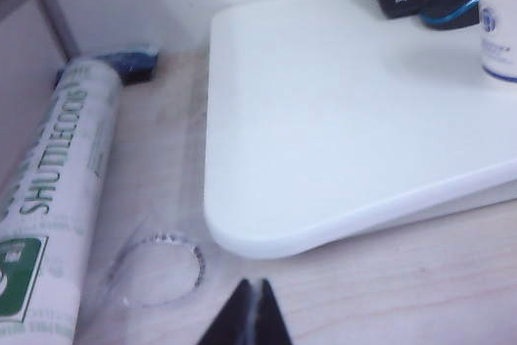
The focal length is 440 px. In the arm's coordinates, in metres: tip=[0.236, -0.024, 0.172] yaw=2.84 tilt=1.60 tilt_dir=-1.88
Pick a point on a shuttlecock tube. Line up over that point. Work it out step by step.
Shuttlecock tube: pixel (47, 201)
Where the gripper would land: below the image
Error right in the image: about -0.186 m
Error up in the image: about 0.182 m
Image right, in the arm's axes = (cos(yaw), sin(yaw)) = (cos(2.84), sin(2.84)) = (-0.955, 0.297)
Image up, in the arm's axes = (-sin(yaw), cos(yaw)) = (-0.297, -0.955)
Move = error right * image right + error up * image up = -0.186 * (-0.955, 0.297) + 0.182 * (-0.297, -0.955) = (0.124, -0.229) m
Target = tip + move = (0.236, -0.024) + (0.124, -0.229) = (0.360, -0.253) m
Length of the move = sqrt(0.124^2 + (-0.229)^2) = 0.260 m
Already lined up (within 0.02 m)? 0.260 >= 0.02, so no
